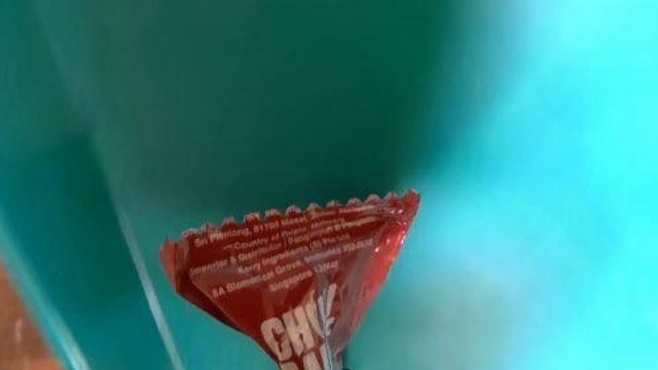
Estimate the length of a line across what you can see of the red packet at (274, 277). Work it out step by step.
Real span ≈ 3.2 cm
Endpoints: (180, 241), (365, 312)
Span in the image = sqrt((365 - 180)^2 + (312 - 241)^2) = 198 px
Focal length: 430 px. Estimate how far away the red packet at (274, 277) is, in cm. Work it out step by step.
Distance = focal length * real span / span in the image = 430 * 3.2 / 198 = 6.9 cm
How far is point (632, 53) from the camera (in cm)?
6.4
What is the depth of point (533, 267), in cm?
8.4
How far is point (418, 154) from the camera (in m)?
0.075
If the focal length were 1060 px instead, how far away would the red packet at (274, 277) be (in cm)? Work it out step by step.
Distance = focal length * real span / span in the image = 1060 * 3.2 / 198 = 17.1 cm
